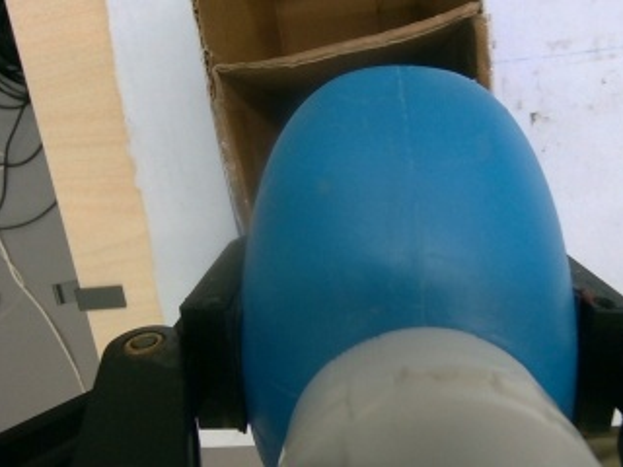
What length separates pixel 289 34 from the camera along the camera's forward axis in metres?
0.30

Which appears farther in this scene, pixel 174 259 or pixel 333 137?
pixel 174 259

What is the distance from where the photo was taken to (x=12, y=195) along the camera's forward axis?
1100 mm

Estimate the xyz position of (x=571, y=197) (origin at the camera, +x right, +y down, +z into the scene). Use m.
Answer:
(0.194, -0.027, 0.298)

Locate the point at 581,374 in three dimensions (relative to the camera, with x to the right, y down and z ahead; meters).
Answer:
(0.050, 0.026, 0.074)

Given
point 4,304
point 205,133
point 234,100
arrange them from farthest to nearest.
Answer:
point 4,304 > point 205,133 > point 234,100

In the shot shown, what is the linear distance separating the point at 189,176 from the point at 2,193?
3.310ft

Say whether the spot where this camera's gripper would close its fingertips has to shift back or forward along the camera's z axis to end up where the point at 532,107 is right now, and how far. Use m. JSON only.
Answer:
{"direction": "forward", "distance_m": 0.177}

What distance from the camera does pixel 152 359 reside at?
2.68 inches

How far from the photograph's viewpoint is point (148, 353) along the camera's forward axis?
0.228 feet

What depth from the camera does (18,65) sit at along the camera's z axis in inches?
38.92

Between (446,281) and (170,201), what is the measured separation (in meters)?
0.32

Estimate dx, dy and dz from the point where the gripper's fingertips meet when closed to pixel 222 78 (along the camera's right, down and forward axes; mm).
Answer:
(-52, -65, 47)

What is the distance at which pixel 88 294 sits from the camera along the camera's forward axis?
39.6 centimetres

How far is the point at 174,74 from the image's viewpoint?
32.7 centimetres

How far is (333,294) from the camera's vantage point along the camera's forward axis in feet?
0.23

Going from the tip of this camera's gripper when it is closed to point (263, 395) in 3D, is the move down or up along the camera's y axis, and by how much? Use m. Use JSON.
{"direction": "down", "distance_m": 0.021}

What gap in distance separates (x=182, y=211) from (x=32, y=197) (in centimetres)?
94.4

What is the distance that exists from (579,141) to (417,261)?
292 millimetres

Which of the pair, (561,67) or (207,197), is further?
(207,197)

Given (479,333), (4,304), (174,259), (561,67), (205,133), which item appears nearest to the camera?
(479,333)

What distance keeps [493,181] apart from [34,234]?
1272 millimetres

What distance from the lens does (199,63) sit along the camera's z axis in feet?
1.06

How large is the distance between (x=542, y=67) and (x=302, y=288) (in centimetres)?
29.5

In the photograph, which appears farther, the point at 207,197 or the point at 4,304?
the point at 4,304

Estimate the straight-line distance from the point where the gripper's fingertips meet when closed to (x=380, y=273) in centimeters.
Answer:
4.5

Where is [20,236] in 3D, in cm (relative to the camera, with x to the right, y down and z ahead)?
(-73.0, 0.7, 112.4)
